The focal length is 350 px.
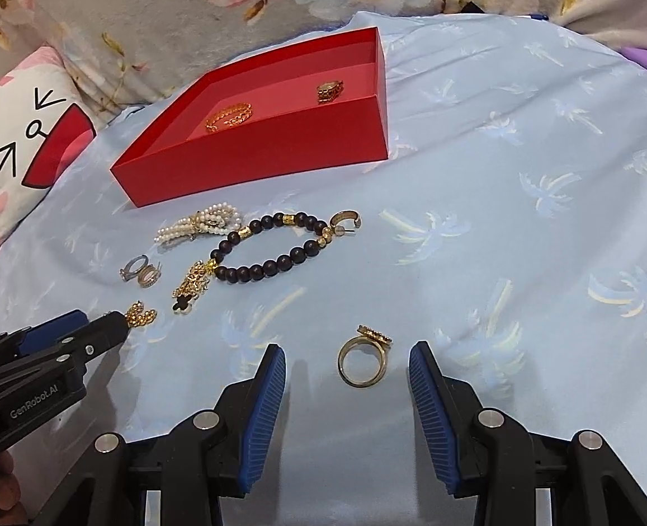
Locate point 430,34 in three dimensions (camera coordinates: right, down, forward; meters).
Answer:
(0.133, -0.298, 0.362)

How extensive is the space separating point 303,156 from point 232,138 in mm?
54

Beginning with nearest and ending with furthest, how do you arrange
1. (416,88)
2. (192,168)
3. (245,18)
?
(192,168) → (416,88) → (245,18)

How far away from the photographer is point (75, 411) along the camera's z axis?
0.512 feet

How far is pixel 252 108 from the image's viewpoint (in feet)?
1.246

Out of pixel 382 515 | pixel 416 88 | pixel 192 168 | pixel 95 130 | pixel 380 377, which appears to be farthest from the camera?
pixel 95 130

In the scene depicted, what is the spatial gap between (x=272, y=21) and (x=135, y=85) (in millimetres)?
314

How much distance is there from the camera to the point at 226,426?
0.073m

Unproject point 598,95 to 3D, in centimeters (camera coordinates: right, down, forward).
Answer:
(27.1, -17.2, 23.5)

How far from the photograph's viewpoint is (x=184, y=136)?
0.375m

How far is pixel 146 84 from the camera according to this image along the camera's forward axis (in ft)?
1.859

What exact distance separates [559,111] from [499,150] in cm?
9.9

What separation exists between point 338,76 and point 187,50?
347mm

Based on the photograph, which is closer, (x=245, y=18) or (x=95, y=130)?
(x=245, y=18)

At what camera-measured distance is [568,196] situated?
164mm

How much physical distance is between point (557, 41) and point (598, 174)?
1.020ft

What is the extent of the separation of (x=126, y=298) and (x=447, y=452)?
21.8cm

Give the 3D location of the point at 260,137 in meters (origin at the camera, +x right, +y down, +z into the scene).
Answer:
(-0.045, -0.088, 0.231)

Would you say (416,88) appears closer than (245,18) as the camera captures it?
Yes

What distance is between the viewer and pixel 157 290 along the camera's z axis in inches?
8.13

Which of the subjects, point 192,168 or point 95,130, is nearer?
point 192,168

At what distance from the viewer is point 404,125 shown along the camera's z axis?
26.1cm

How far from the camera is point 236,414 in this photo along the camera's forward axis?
7.8cm
